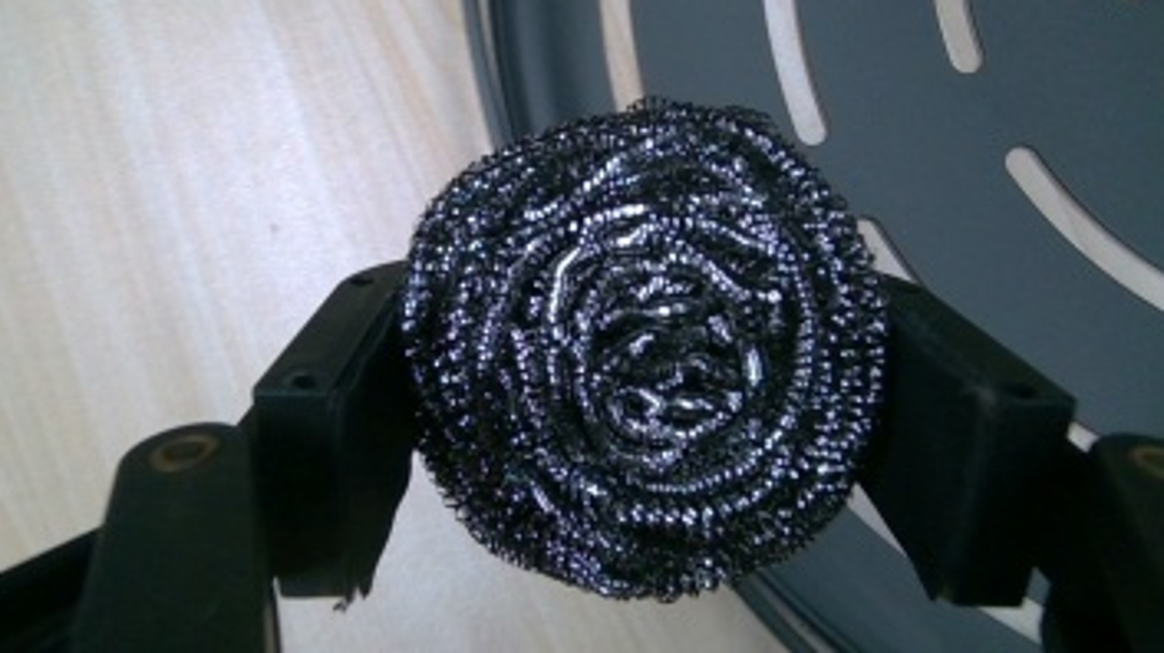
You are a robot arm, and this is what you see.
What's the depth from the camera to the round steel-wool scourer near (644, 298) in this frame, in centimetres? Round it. 6 cm.
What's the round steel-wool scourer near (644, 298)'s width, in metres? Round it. 0.05 m.
